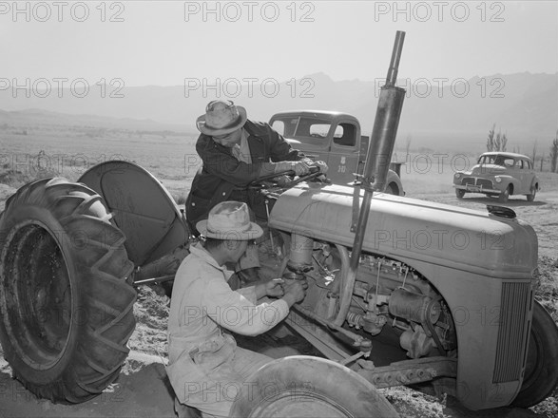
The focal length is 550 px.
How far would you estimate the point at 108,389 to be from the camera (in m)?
3.92

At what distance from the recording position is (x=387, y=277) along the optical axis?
3.65 meters

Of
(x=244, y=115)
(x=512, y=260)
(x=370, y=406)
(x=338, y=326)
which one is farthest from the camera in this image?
(x=244, y=115)

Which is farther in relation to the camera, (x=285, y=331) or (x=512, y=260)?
(x=285, y=331)

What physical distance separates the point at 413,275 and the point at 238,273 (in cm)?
141

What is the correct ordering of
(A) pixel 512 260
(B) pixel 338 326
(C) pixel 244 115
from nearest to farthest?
(A) pixel 512 260 → (B) pixel 338 326 → (C) pixel 244 115

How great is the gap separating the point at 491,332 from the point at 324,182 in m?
1.75

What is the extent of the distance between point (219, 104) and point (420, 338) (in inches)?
89.1

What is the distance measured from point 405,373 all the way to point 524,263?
0.94m

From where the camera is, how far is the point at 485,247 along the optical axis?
308 cm

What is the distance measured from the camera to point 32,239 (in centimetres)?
401

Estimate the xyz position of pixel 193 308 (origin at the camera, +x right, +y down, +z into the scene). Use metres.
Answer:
(-0.45, 0.52, 2.85)

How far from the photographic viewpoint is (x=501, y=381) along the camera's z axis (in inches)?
126

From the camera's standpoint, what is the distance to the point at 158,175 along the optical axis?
910 inches

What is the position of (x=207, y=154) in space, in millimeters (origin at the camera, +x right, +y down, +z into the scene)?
(-566, -434, 4331)

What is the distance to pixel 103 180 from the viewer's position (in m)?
4.89

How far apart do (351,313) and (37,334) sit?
7.54ft

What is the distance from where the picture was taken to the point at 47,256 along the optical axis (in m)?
4.09

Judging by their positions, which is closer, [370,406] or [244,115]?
[370,406]

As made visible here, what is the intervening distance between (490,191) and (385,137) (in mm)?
16975

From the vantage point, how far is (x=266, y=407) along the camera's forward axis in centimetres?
257

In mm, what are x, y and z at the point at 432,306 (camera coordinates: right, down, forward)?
(943, 600, 3366)

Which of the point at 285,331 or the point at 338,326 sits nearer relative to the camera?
the point at 338,326
